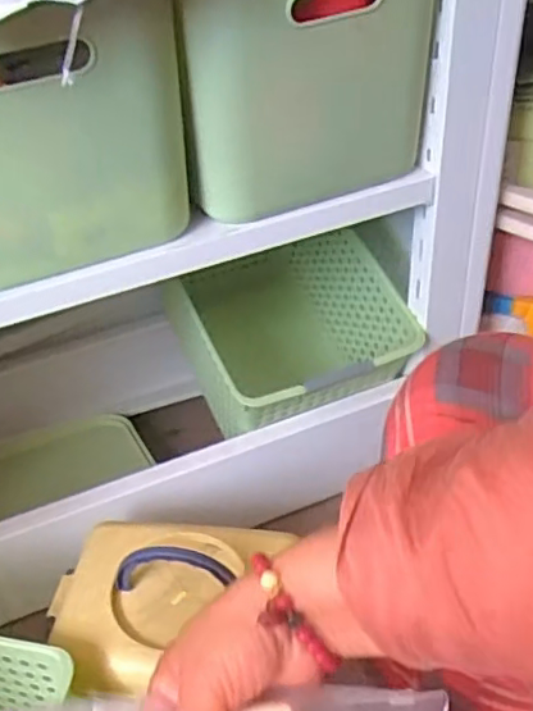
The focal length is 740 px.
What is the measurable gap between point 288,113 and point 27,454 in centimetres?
61.3

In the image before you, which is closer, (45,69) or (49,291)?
(45,69)

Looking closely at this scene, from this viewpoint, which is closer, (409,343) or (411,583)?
(411,583)

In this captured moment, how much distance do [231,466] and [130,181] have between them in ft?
1.09

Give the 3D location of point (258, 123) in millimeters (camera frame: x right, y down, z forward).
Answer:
(-7, -185, 598)

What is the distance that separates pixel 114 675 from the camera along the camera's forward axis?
559 mm

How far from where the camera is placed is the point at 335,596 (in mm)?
334

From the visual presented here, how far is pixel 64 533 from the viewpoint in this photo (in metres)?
0.71

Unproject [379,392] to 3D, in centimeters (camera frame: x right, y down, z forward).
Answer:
(12.8, 4.3, 84.7)

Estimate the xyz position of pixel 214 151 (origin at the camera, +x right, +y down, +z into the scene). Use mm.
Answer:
(-43, -164, 601)

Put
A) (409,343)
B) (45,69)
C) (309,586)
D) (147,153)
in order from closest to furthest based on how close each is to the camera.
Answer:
1. (309,586)
2. (45,69)
3. (147,153)
4. (409,343)

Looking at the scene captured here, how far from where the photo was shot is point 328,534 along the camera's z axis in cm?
35.0

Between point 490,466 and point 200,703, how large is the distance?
16.3 centimetres

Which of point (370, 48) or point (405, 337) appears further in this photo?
point (405, 337)

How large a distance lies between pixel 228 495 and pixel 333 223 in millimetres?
311

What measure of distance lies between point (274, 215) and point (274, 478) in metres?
0.31

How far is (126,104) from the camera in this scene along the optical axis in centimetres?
53.1

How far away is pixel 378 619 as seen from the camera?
0.33 metres

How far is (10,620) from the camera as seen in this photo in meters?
0.75

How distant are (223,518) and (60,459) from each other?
1.013 feet

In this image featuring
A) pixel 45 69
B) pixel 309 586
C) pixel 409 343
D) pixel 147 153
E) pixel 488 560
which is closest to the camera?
pixel 488 560

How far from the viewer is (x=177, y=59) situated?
20.32 inches

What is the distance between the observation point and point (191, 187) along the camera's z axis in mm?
620
